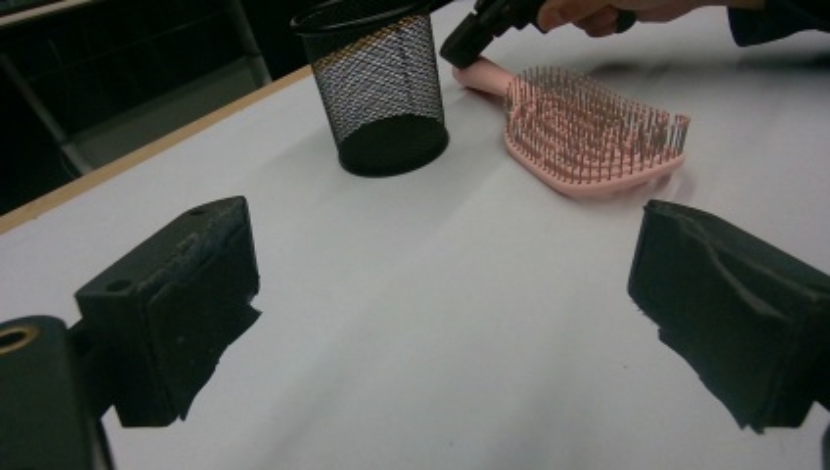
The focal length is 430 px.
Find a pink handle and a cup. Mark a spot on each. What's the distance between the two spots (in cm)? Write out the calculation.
Pink handle: pixel (486, 77), depth ~ 34.1 cm
Cup: pixel (367, 36), depth ~ 23.1 cm
Gap in the image plane ~ 8.6 cm
Depth gap = 34.1 - 23.1 = 11.0 cm
Straight-line distance = sqrt(gap in the image plane**2 + depth gap**2) = sqrt(8.6**2 + 11.0**2) = 14.0 cm
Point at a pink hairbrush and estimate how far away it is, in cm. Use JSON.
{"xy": [592, 141], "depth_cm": 24.9}
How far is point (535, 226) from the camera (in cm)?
22.5
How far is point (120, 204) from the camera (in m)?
0.328
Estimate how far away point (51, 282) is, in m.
0.260
